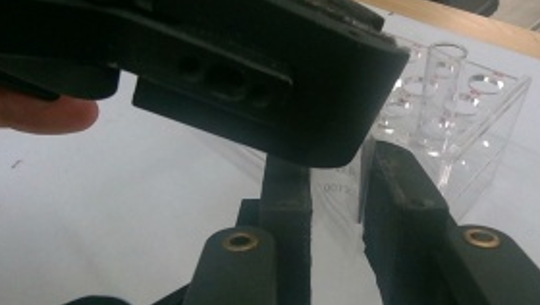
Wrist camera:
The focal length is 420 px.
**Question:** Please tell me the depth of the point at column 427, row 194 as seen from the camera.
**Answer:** 78 mm

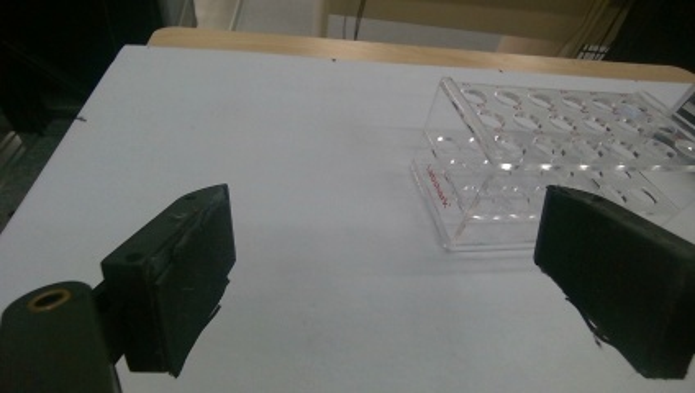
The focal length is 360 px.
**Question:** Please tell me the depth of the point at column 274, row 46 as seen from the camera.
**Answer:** 421 mm

